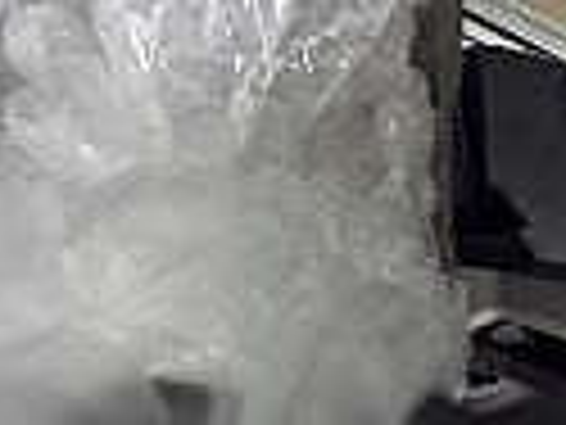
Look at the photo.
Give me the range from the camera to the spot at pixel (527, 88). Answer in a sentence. Seen from the camera, the spot at pixel (527, 88) lies at a depth of 0.529 metres.
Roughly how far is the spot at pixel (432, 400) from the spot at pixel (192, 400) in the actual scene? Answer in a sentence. Measured point to point, the spot at pixel (432, 400) and the spot at pixel (192, 400) are 0.063 metres apart.
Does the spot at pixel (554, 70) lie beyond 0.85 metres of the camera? no
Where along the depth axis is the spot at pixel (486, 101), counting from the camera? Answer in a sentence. Judging by eye, the spot at pixel (486, 101) is 0.511 metres from the camera.
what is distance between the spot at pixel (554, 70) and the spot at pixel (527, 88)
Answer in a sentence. The direct distance between the spot at pixel (554, 70) and the spot at pixel (527, 88) works out to 0.059 metres.
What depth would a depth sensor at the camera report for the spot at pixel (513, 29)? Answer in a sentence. The spot at pixel (513, 29) appears at a camera distance of 0.826 metres.
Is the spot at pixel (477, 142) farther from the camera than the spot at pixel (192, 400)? yes
